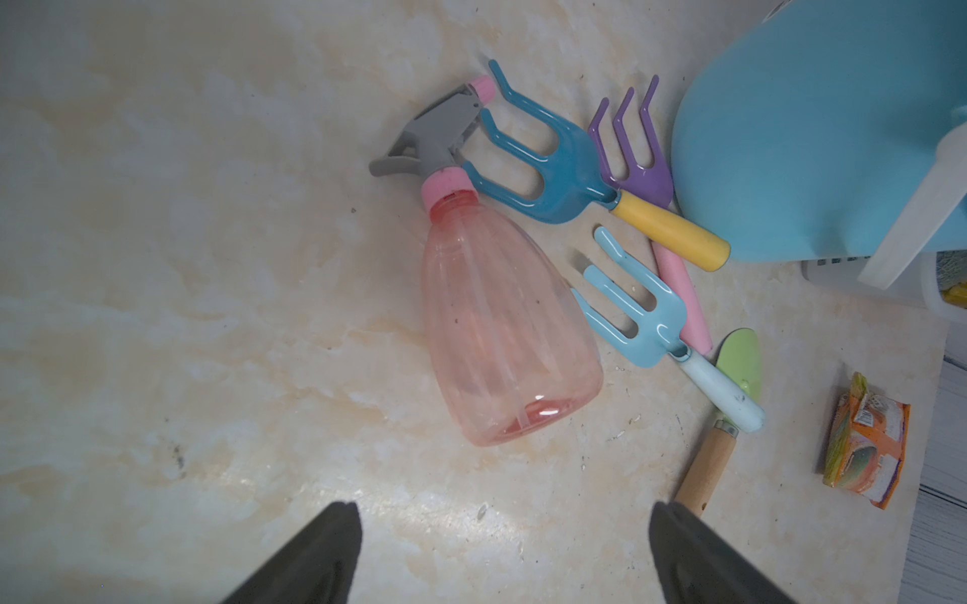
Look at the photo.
gripper pushed 4 inches where it points... still short of the pink spray bottle at (515,359)? Answer yes or no.
no
